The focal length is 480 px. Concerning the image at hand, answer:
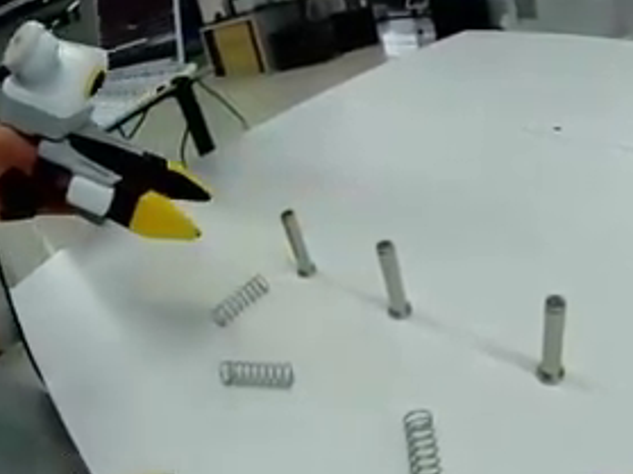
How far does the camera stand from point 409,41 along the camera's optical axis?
4771mm

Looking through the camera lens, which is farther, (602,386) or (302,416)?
(302,416)

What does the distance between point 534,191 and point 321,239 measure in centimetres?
20.5

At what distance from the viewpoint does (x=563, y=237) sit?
348mm

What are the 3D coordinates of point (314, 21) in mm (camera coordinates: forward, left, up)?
(4797, 70, 2313)

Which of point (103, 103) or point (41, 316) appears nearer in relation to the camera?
point (41, 316)

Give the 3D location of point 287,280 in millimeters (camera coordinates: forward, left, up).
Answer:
(402, 25, -36)

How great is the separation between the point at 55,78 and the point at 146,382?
0.756ft

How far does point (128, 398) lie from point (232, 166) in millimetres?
413

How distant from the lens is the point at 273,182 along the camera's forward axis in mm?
587

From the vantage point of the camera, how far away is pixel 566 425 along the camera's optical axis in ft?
0.707

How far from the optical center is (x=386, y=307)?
13.28 inches

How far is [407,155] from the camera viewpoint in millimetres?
550

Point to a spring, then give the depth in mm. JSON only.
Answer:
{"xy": [420, 452], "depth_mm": 227}

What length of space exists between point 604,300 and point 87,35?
645.0 centimetres

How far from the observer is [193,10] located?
530.3 cm

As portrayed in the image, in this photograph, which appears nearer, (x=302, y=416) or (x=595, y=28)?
(x=302, y=416)

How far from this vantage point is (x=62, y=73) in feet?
0.921
